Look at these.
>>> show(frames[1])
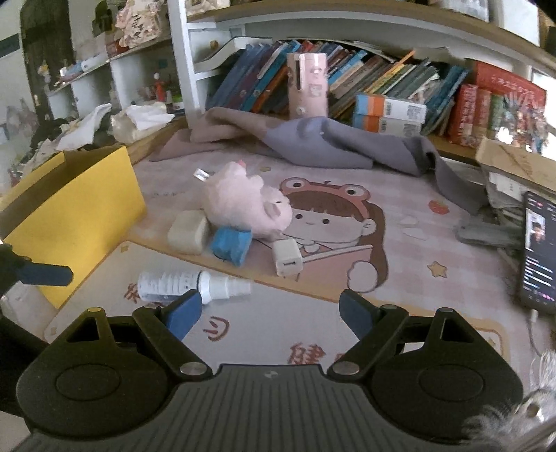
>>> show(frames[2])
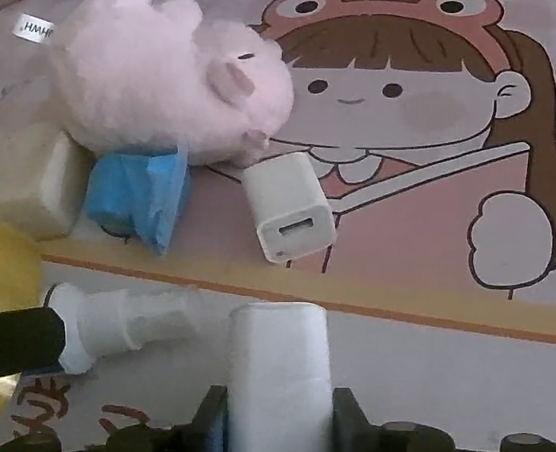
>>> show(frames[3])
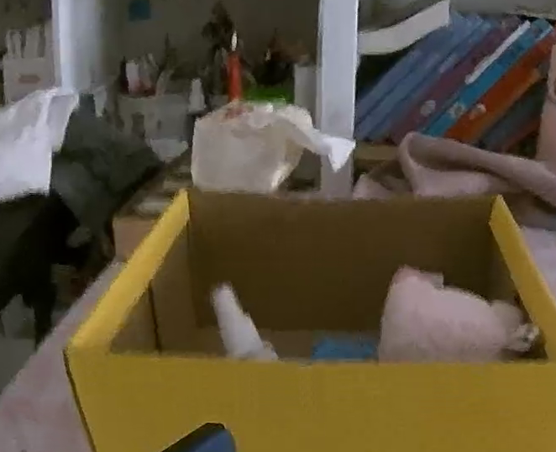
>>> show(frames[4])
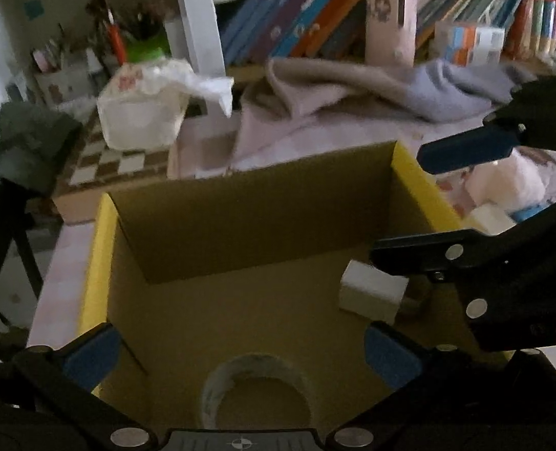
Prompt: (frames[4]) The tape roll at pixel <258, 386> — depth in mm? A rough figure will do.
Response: 277

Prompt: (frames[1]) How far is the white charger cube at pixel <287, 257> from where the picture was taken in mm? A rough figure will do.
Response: 262

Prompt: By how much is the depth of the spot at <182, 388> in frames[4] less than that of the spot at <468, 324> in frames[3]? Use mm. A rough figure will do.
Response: 43

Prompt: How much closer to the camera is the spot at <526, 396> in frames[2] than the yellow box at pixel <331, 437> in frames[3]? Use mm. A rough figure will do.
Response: 112

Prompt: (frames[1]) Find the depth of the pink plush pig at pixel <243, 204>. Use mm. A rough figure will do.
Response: 286

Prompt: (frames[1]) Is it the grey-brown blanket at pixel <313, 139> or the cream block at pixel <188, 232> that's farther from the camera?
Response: grey-brown blanket

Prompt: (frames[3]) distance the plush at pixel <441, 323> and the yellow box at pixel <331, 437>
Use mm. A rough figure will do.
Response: 93

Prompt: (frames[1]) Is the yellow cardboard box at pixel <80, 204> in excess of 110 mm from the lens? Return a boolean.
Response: True

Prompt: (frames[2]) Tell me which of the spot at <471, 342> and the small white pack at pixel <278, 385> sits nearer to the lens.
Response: small white pack at pixel <278, 385>

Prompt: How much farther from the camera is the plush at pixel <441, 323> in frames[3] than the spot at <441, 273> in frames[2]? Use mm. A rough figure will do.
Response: 128

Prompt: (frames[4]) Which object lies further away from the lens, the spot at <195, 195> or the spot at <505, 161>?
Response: spot at <505, 161>

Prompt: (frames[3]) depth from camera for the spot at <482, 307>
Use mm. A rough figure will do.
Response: 332

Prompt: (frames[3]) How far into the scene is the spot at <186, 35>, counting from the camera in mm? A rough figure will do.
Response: 1036

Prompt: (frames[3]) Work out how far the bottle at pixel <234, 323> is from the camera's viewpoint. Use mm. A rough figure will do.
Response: 373

